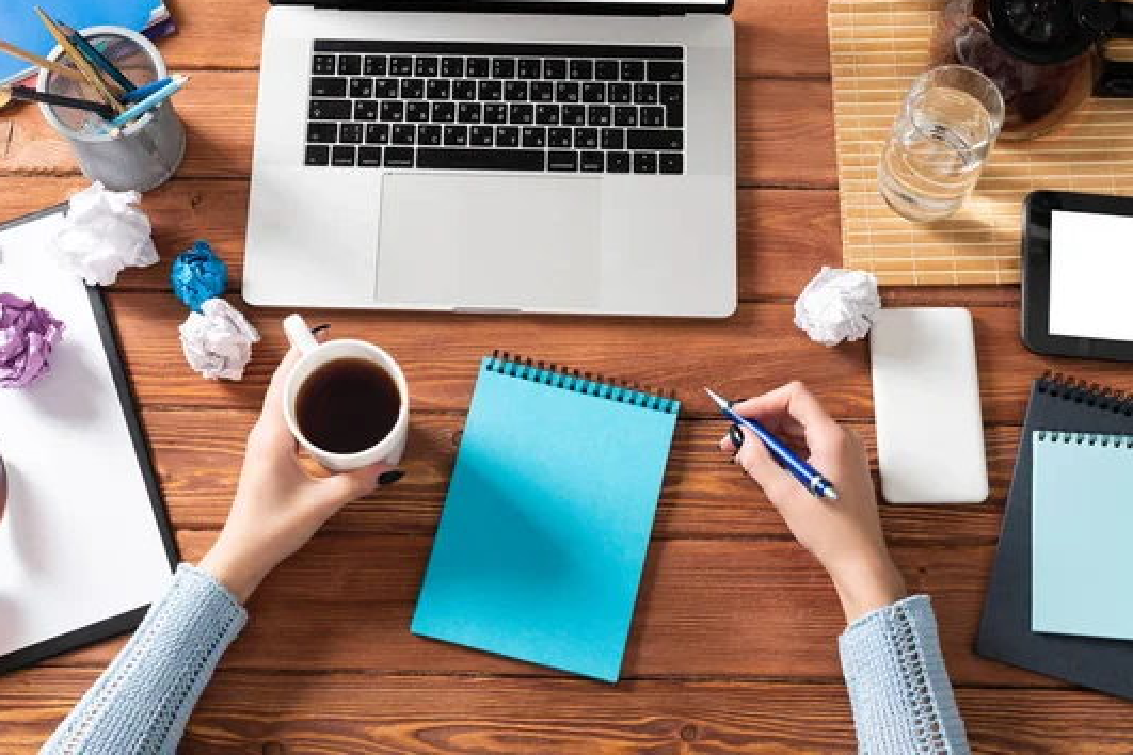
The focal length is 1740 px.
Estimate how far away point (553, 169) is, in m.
1.205
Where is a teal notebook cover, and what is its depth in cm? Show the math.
Pixel: (549, 519)
Opposite edges: (515, 655), (579, 374)
Size in pixels = √((579 − 515)² + (655 − 374)²) = 288 px
True size ≈ 19.1 cm
Distance = focal length × true size / size in pixels = 1740 × 19.1 / 288 = 115.4 cm
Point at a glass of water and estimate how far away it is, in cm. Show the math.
Pixel: (939, 143)
Opposite edges: (905, 216), (976, 71)
Size in pixels = √((976 − 905)² + (216 − 71)²) = 161 px
True size ≈ 11.0 cm
Distance = focal length × true size / size in pixels = 1740 × 11.0 / 161 = 118.9 cm
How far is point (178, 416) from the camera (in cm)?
118.2
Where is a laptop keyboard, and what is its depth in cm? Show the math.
Pixel: (498, 105)
Opposite edges: (310, 101), (681, 109)
Size in pixels = √((681 − 310)² + (109 − 101)²) = 371 px
True size ≈ 26.0 cm
Distance = focal length × true size / size in pixels = 1740 × 26.0 / 371 = 121.9 cm
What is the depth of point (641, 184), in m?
1.200
